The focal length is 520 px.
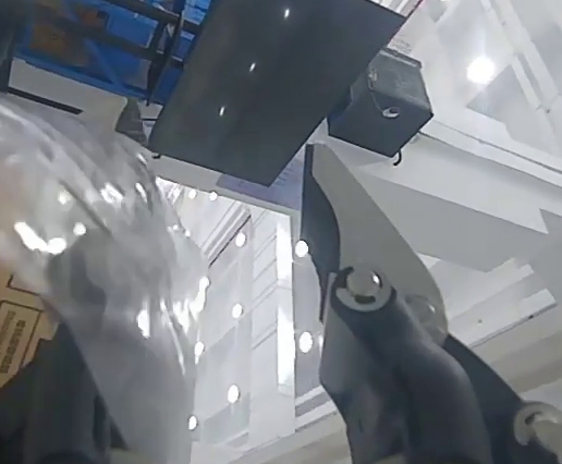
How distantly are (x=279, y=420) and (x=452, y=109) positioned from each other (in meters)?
3.742

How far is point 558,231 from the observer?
4477 millimetres

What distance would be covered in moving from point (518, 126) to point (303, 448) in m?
3.761

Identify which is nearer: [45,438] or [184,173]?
[45,438]

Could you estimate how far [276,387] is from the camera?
234.02 inches

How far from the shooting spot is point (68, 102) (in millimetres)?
3203

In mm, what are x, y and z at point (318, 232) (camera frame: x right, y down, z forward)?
(8, 0, 114)

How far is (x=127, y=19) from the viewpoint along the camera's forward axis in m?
2.591

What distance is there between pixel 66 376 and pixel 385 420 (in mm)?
47

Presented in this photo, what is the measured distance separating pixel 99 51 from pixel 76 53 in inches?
6.76

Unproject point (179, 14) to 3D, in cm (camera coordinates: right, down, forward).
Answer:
(-50.9, -107.9, 247.4)

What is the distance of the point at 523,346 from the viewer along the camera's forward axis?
4.807 m

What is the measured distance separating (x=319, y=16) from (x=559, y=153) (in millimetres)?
3384

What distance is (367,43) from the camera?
7.583 ft

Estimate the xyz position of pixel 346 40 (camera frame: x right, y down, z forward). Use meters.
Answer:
(0.303, -0.870, 2.306)

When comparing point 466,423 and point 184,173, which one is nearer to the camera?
point 466,423

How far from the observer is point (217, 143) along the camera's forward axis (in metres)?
2.891

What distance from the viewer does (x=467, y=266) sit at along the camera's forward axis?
15.423 ft

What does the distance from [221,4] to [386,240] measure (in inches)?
90.99

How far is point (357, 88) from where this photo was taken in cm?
343.3
